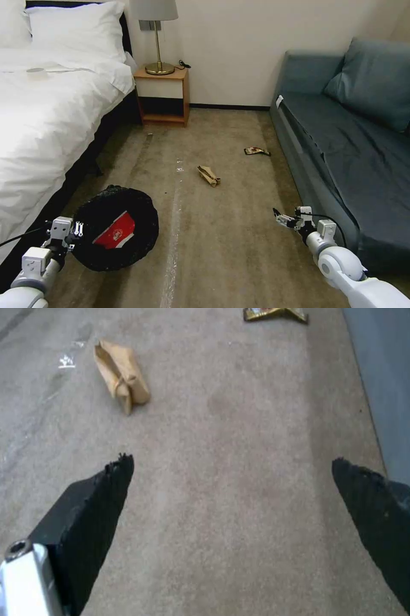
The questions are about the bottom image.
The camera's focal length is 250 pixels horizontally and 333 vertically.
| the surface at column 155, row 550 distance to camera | 400 millimeters |
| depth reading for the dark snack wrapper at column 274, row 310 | 724 millimeters |
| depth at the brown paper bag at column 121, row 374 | 568 millimeters |
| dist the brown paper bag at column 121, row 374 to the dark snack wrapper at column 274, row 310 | 467 millimeters |
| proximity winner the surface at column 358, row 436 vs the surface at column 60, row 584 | The surface at column 60, row 584 |
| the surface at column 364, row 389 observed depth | 547 millimeters |
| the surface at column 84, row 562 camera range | 81 millimeters |
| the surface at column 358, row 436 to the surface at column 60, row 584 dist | 547 millimeters |
